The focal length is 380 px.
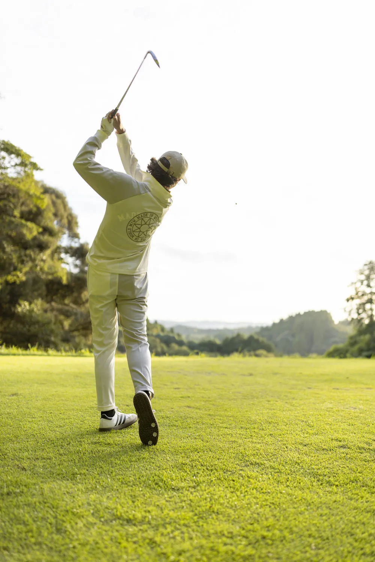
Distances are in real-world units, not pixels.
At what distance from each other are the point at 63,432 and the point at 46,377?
211 centimetres

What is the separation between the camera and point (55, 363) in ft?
19.0

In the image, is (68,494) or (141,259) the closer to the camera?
(68,494)

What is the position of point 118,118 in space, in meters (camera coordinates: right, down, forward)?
(-0.50, -1.18, 2.73)

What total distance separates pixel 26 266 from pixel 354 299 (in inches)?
839

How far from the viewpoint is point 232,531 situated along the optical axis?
128cm

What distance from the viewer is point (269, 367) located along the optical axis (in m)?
6.40

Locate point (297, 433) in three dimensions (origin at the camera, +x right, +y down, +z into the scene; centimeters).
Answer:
(70, 97, 239)

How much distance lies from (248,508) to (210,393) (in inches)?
92.4

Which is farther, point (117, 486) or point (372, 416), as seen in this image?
point (372, 416)

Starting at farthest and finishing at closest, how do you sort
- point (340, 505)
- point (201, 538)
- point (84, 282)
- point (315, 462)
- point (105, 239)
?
point (84, 282)
point (105, 239)
point (315, 462)
point (340, 505)
point (201, 538)

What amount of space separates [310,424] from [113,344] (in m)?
1.49

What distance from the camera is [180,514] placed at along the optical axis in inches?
53.9

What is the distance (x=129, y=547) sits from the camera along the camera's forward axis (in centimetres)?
119

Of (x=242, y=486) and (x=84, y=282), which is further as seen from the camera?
(x=84, y=282)

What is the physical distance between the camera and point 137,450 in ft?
6.77

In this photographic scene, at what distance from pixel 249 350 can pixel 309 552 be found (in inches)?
1361

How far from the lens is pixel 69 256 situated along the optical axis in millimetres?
20609

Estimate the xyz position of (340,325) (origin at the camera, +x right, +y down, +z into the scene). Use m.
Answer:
(20.64, 6.04, 50.69)

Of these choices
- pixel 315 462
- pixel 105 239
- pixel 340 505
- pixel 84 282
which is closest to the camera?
pixel 340 505

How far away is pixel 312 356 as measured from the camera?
1545cm

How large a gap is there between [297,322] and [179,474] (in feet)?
168

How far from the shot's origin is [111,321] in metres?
2.68
